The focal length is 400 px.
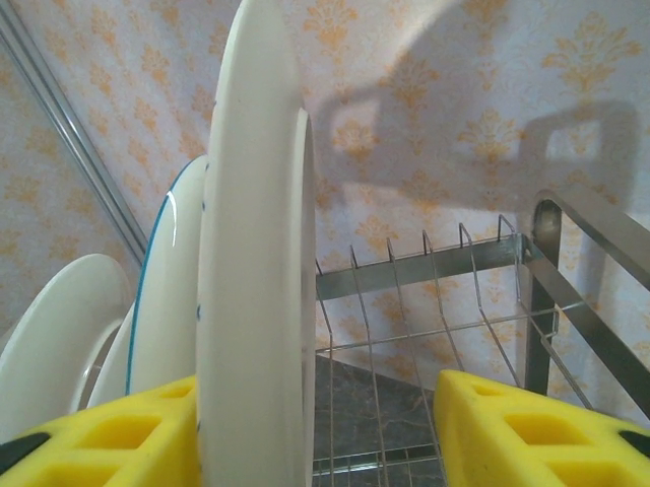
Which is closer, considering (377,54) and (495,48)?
(495,48)

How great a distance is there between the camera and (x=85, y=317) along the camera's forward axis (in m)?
0.203

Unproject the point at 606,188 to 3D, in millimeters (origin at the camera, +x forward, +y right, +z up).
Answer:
(332, 235, 44)

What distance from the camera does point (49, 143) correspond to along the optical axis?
2.296ft

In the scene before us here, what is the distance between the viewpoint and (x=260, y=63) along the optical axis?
3.04 inches

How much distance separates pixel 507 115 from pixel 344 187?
20.0 centimetres

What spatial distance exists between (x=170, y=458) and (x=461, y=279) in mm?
448

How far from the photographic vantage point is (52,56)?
25.26 inches

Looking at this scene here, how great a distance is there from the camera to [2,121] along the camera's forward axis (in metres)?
0.644

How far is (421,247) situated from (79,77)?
23.82 inches

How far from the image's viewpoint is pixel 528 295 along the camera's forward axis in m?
0.330

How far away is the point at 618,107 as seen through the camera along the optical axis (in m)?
0.297

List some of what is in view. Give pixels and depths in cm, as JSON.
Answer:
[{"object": "plaid-lined plate", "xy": [254, 233], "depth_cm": 6.9}]

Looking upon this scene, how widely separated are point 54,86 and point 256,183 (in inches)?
31.28

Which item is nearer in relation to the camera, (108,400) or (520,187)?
(108,400)

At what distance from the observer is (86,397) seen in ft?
0.637

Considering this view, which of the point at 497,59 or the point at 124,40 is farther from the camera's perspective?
the point at 124,40

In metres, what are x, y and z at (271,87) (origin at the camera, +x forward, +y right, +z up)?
(0.080, -0.012, 0.031)
